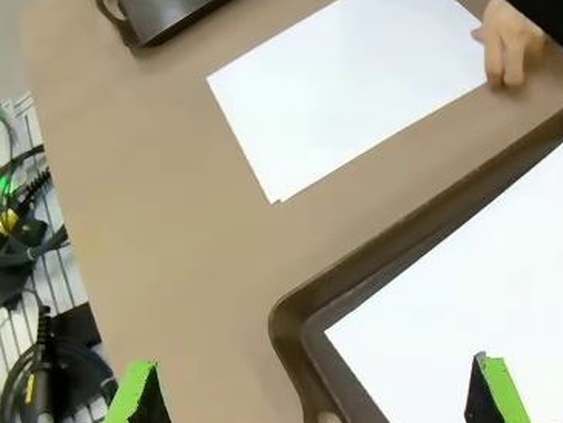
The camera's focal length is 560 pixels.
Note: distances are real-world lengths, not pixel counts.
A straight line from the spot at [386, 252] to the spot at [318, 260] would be 6.8 cm long.
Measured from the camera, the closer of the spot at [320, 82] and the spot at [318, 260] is the spot at [318, 260].
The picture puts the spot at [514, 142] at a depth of 47.3 cm.
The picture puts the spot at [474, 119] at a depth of 52.9 cm.
